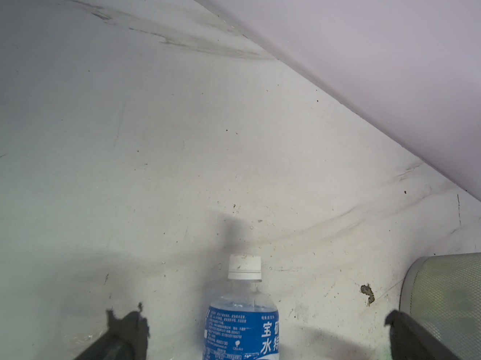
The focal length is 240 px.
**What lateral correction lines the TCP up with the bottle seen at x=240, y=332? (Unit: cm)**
2.3 centimetres to the left, more or less.

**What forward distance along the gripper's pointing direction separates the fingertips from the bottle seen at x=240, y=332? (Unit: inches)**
Roughly 2.3 inches.

